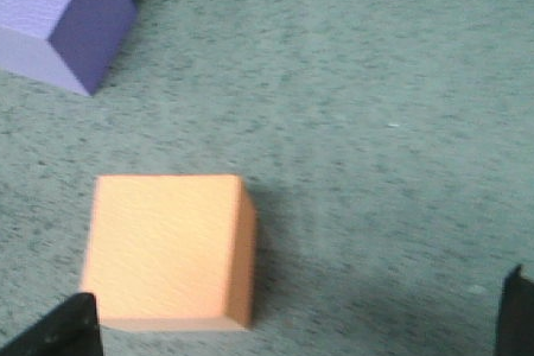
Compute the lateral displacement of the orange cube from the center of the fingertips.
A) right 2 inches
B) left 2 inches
B)
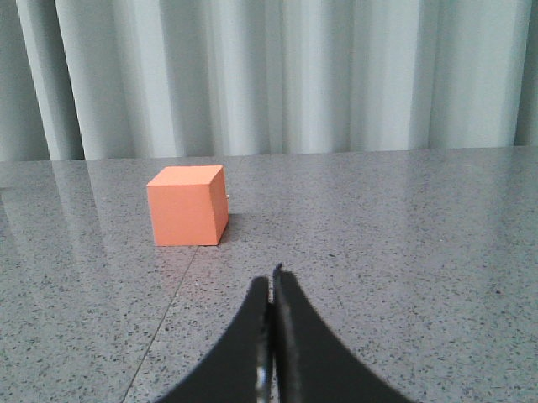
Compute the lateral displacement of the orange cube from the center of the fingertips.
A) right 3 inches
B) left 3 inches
B)
